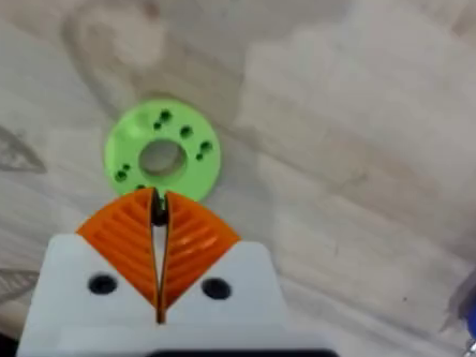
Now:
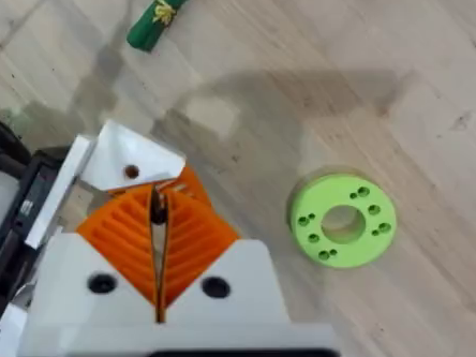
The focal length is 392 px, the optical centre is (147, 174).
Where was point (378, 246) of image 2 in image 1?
[211, 169]
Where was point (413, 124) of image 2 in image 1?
[189, 14]
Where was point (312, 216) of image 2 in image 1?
[127, 166]
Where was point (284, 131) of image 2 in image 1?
[56, 79]
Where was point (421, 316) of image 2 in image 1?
[291, 219]
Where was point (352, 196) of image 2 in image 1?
[156, 127]
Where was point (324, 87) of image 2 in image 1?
[72, 8]
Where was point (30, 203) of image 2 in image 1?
out of view
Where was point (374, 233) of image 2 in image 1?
[199, 157]
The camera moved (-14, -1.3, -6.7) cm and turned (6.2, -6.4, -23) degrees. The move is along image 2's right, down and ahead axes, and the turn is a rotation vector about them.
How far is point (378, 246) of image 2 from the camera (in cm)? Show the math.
In image 1: (211, 169)
Lens distortion: small
With the camera's turn undone = (211, 169) rotated by (-6.2, 6.4, 23) degrees = (245, 246)
Parallax in x = 245 − 378 = -133 px
Pixels from centre = 245 − 147 = 98 px
Depth = (focal length × move right − pixels from centre × move ahead) / parallax = (392 × (-14) − 98 × (-6.7)) / (-133) = (-5488 − (-656.6)) / (-133) = -4831.4 / (-133) = 36.3 cm
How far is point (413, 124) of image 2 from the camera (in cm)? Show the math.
In image 1: (189, 14)
Lens distortion: small
With the camera's turn undone = (189, 14) rotated by (-6.2, 6.4, 23) degrees = (282, 94)
Parallax in x = 282 − 413 = -131 px
Pixels from centre = 282 − 147 = 135 px
Depth = (focal length × move right − pixels from centre × move ahead) / parallax = (392 × (-14) − 135 × (-6.7)) / (-131) = (-5488 − (-904.5)) / (-131) = -4583.5 / (-131) = 35.0 cm
